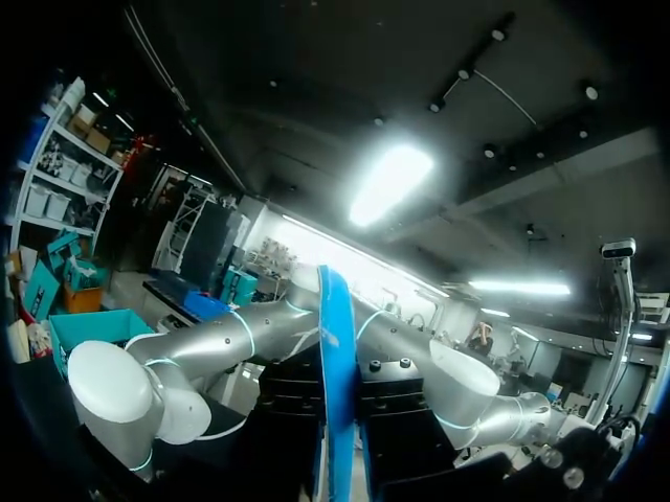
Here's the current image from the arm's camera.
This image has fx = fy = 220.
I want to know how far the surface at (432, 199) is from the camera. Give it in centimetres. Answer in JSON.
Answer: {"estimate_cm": 258.5}
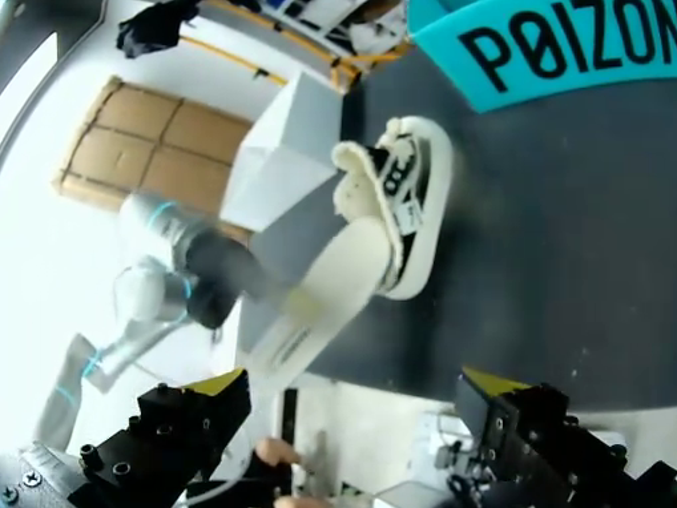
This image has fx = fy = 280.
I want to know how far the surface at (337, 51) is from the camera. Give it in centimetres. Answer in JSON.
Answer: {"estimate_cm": 204.2}
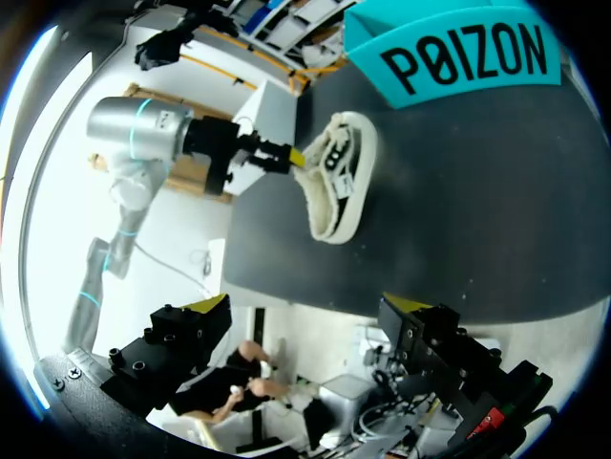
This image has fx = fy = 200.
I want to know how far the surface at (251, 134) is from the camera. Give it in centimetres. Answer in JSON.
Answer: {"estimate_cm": 27.2}
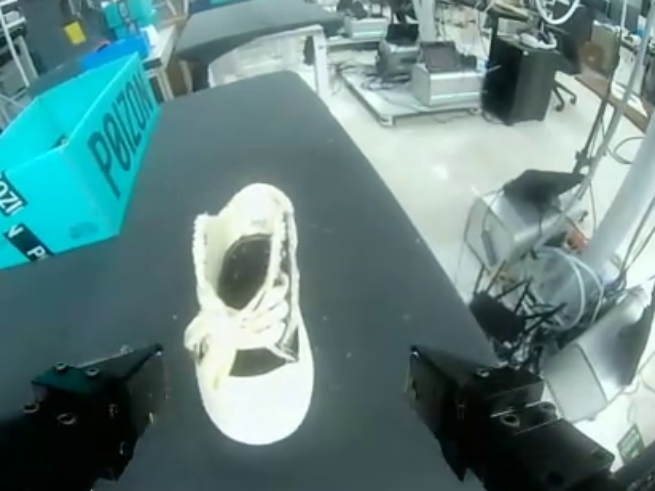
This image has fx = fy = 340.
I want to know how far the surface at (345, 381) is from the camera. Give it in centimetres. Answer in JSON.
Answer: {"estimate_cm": 27.8}
